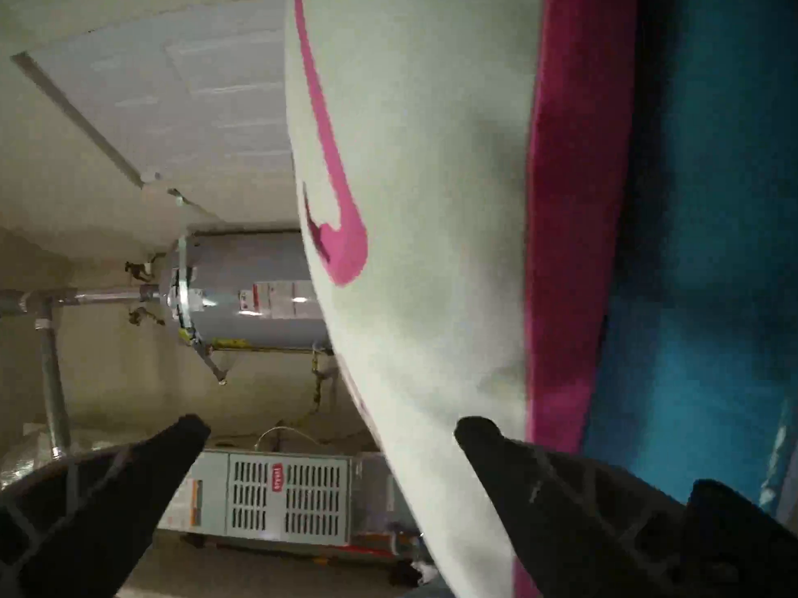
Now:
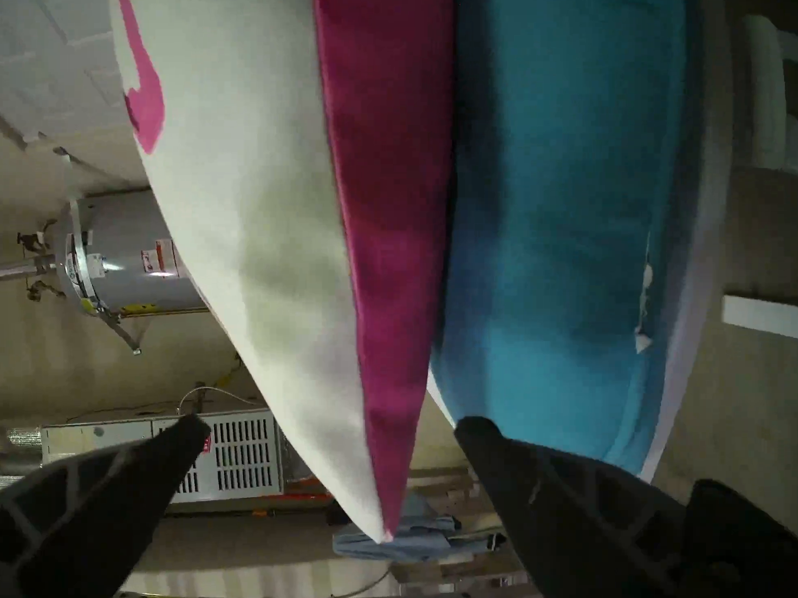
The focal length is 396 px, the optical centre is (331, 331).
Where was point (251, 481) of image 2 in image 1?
[318, 528]
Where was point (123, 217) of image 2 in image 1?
[226, 258]
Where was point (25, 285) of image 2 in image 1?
[128, 309]
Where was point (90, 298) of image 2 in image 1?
[187, 329]
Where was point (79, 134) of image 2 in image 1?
[192, 178]
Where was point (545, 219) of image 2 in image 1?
[703, 377]
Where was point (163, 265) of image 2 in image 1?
[257, 305]
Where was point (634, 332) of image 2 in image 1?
[762, 486]
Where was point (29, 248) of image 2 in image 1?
[136, 277]
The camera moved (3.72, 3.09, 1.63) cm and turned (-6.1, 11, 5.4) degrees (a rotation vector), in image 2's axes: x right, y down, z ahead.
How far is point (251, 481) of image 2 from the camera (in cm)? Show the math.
Match in image 1: (318, 528)
Lens distortion: small
With the camera's turn undone = (318, 528) rotated by (6.1, -11, -5.4) degrees = (259, 485)
Disparity in x = 259 − 251 = 8 px, too small to triangulate
Depth ≈ 157.9 cm
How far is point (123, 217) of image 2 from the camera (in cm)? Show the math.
Match in image 1: (226, 258)
Lens distortion: too large to triangulate
Depth ≈ 181.6 cm
